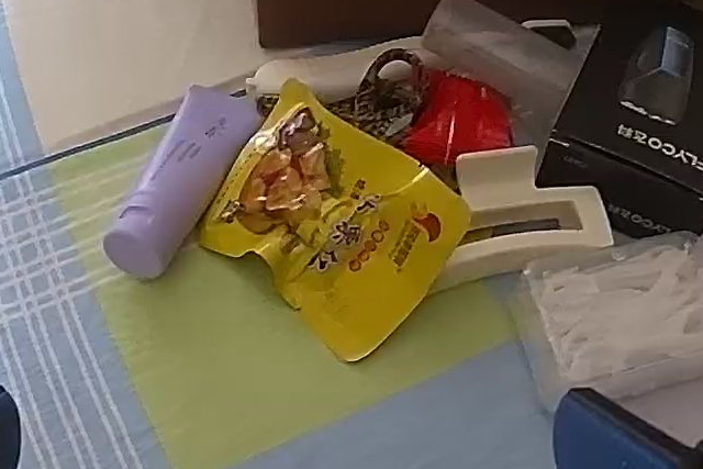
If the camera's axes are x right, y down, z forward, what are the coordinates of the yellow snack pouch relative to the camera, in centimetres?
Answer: [2.4, 1.0, 31.7]
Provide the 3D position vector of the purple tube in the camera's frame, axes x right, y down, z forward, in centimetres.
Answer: [-3.7, -3.2, 37.6]
